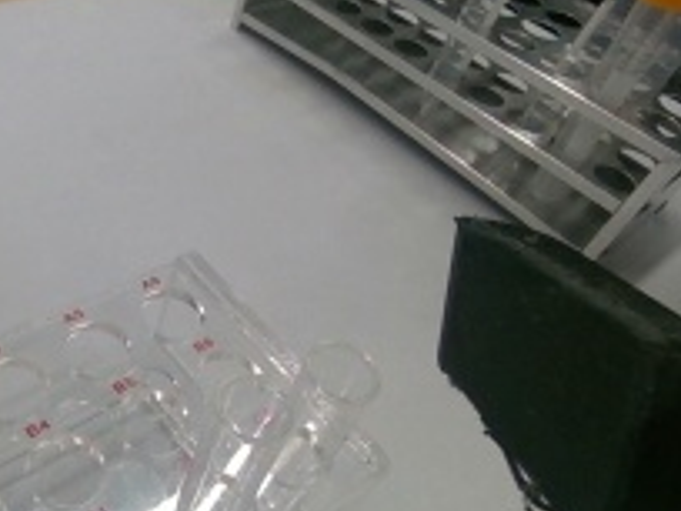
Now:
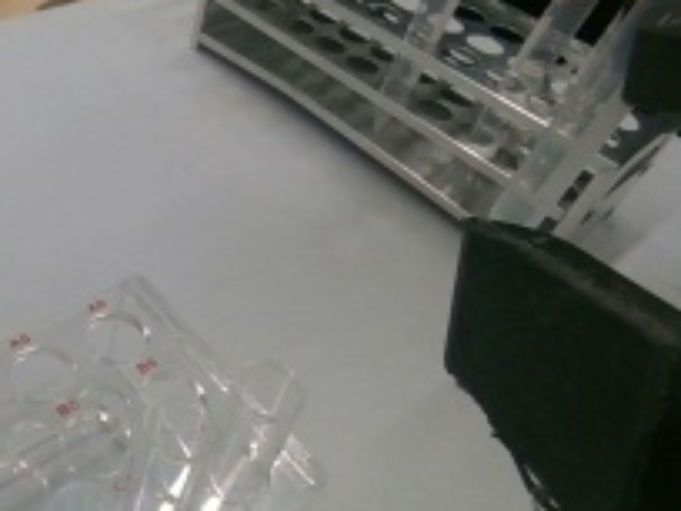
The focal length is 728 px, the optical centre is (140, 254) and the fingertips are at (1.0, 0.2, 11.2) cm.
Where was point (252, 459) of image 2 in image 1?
[312, 442]
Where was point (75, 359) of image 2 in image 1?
[128, 335]
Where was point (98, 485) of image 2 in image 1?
[153, 464]
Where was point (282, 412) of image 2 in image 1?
[353, 395]
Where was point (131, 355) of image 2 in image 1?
[187, 334]
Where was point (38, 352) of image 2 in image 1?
[90, 328]
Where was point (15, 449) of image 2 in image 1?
[64, 425]
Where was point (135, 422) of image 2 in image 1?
[192, 401]
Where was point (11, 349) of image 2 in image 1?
[65, 323]
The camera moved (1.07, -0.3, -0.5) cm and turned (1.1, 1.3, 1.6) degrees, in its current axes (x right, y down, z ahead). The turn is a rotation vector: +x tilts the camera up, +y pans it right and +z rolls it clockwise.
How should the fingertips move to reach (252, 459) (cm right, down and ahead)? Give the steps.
Match in image 1: (312, 442)
Lens distortion: small
With the camera's turn undone = (312, 442) rotated by (-1.1, -1.3, -1.6) degrees = (301, 451)
Parallax in x = 301 − 252 = 49 px
Pixels from centre = 301 − 140 = 161 px
Depth = (focal length × move right − pixels from centre × move ahead) ÷ parallax = (728 × 1.07 − 161 × (-0.5)) ÷ 49 = (778.96 − (-80.5)) ÷ 49 = 859.46 ÷ 49 = 17.5 cm
Right of the camera = (x − centre x) × depth ÷ focal length = (252 − 140) × 17.5 ÷ 728 = 2.7 cm
Down from the camera = (y − centre y) × depth ÷ focal length = (459 − 254) × 17.5 ÷ 728 = 4.9 cm
From the fingertips = (right, down, depth) − fingertips = (2.7, 4.9, 17.5) − (1.0, 0.2, 11.2) = (1.7, 4.7, 6.3) cm
Would the fingertips close on that exact spot? no
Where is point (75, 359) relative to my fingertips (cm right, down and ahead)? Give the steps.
Match in image 1: (128, 335)
Lens distortion: small
With the camera's turn undone = (128, 335) rotated by (-1.1, -1.3, -1.6) degrees = (114, 350)
Parallax in x = 114 − 75 = 39 px
Pixels from centre = 114 − 140 = -26 px
Depth = (focal length × move right − pixels from centre × move ahead) ÷ parallax = (728 × 1.07 − (-26) × (-0.5)) ÷ 39 = (778.96 − 13) ÷ 39 = 765.96 ÷ 39 = 19.6 cm
Right of the camera = (x − centre x) × depth ÷ focal length = (75 − 140) × 19.6 ÷ 728 = -1.8 cm
Down from the camera = (y − centre y) × depth ÷ focal length = (359 − 254) × 19.6 ÷ 728 = 2.8 cm
From the fingertips = (right, down, depth) − fingertips = (-1.8, 2.8, 19.6) − (1.0, 0.2, 11.2) = (-2.8, 2.6, 8.4) cm
Would the fingertips close on that exact spot? no
